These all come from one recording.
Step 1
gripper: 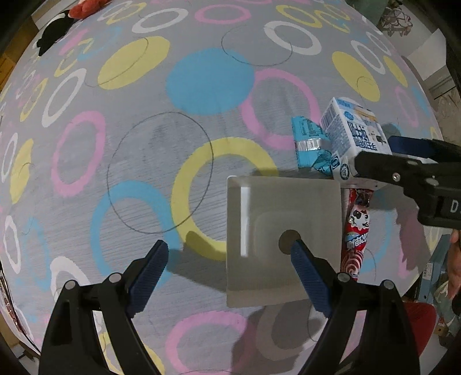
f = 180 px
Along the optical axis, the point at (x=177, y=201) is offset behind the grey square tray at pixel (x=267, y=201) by 2.3cm.
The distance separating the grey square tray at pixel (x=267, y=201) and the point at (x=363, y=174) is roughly 8.2cm.
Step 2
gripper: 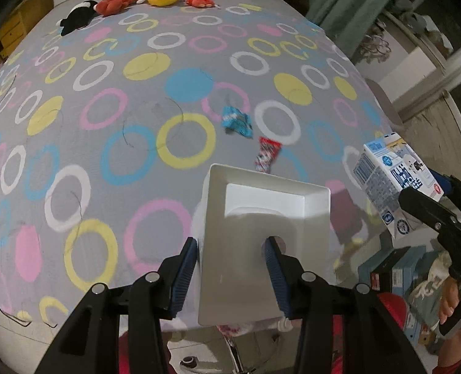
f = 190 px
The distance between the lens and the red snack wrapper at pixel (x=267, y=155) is 31.6cm.
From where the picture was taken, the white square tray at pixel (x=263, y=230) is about 13.0cm away.
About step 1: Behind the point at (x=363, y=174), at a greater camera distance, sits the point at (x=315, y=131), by 2.4cm.
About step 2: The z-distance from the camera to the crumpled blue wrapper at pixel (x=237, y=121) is 30.0cm.
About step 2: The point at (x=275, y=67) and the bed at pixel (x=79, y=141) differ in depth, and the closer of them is the bed at pixel (x=79, y=141).
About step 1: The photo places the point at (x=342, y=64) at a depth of 18.5cm.
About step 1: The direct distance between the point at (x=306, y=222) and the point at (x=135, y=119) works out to 18.3cm.
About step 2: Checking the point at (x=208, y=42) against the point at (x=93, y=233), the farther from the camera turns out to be the point at (x=208, y=42).
